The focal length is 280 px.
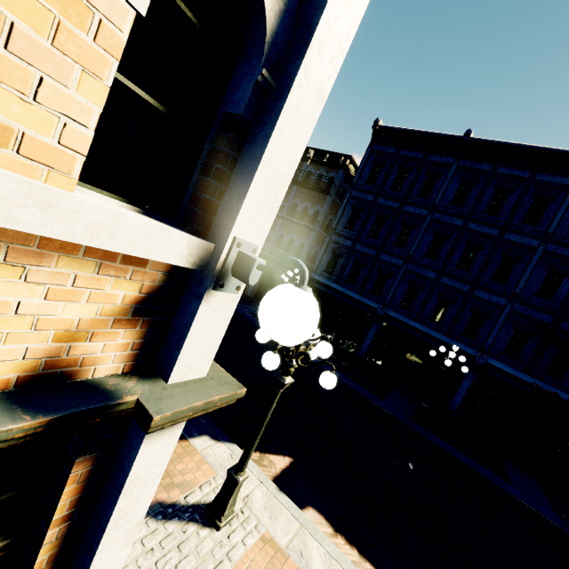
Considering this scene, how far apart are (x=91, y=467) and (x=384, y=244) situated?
16.7 m

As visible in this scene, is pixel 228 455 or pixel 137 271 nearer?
pixel 137 271

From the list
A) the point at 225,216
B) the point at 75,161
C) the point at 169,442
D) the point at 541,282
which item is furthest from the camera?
the point at 541,282

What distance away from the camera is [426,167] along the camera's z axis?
16016mm

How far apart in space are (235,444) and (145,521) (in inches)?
93.7

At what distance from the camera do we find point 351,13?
5.09ft

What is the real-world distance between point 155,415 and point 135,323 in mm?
471

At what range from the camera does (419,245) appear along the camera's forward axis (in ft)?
51.5

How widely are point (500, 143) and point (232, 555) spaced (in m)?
18.2

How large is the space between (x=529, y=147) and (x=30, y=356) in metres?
18.4

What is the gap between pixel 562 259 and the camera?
12.6 meters

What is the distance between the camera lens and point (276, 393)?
14.2 feet

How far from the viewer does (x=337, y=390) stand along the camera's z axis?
12.1 metres

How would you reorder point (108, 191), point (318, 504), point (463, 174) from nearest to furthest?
1. point (108, 191)
2. point (318, 504)
3. point (463, 174)

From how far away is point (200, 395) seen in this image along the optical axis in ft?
5.49

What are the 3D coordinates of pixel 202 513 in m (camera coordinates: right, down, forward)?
(-1.32, 3.67, 4.57)

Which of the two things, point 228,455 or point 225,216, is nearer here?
point 225,216

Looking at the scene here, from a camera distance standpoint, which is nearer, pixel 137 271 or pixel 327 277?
pixel 137 271

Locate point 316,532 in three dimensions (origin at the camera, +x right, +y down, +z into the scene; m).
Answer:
(0.58, 4.45, 5.12)

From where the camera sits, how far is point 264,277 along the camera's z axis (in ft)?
72.2

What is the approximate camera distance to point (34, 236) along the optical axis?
1.01 meters

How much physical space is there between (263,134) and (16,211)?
3.61 feet

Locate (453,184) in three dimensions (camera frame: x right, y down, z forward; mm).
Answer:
(9060, -5350, 15219)
